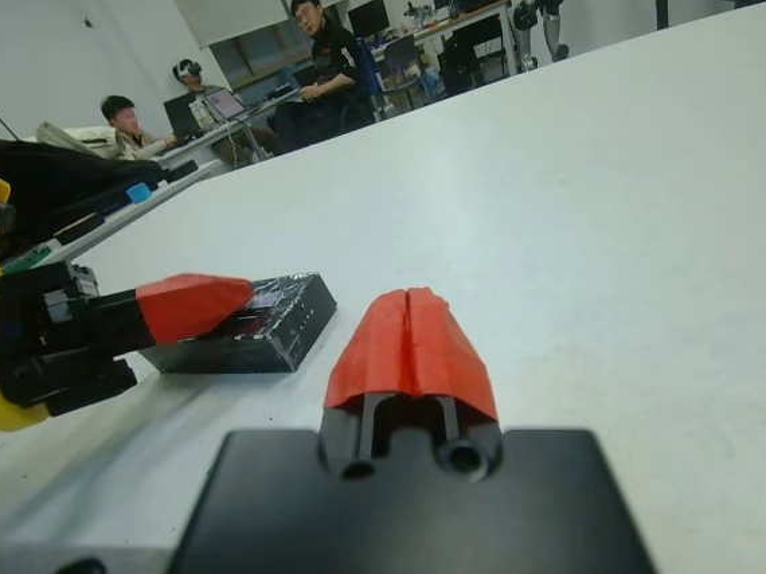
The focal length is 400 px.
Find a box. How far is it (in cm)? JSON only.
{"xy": [272, 334], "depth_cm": 19.5}
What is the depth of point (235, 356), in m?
0.213
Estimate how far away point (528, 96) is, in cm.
47.5
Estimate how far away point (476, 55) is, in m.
3.114
